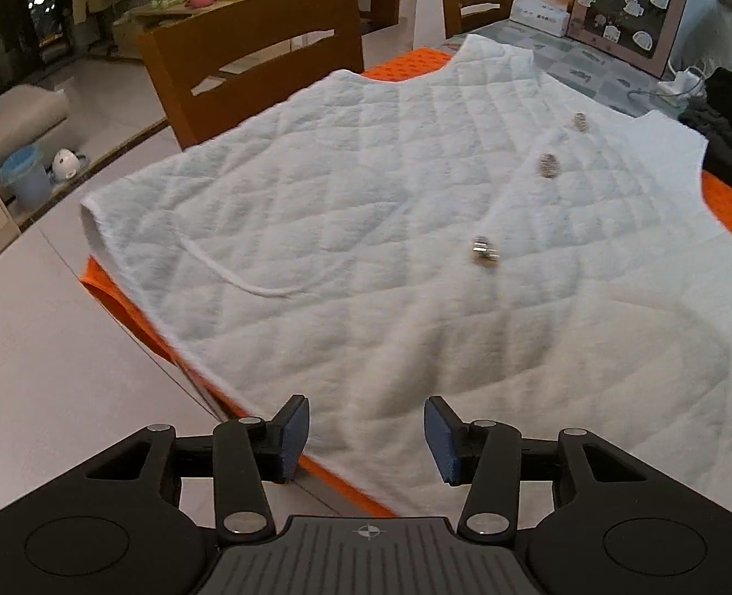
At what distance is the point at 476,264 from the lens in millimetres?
268

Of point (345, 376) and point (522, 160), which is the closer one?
point (345, 376)

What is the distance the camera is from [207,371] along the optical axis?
0.217 meters

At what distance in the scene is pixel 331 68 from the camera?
647 mm

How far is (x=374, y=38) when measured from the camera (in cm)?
267.5

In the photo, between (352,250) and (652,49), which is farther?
(652,49)

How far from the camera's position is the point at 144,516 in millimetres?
57

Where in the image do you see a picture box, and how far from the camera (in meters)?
(628, 26), 0.663 meters

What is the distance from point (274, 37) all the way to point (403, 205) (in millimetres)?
443

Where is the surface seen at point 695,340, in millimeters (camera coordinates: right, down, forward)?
(228, 29, 220)

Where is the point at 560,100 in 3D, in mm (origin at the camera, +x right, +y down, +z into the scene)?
(258, -265, 467)

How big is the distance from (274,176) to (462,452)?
0.271 meters

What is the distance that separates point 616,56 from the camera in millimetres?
730

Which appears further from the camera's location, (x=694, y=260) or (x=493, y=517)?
(x=694, y=260)

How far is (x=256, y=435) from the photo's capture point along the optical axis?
3.95 inches

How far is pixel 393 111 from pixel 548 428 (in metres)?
0.337

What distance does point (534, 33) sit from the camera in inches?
29.58

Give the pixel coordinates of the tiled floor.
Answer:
(43, 362)

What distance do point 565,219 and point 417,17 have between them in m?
1.277

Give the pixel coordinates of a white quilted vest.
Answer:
(374, 224)
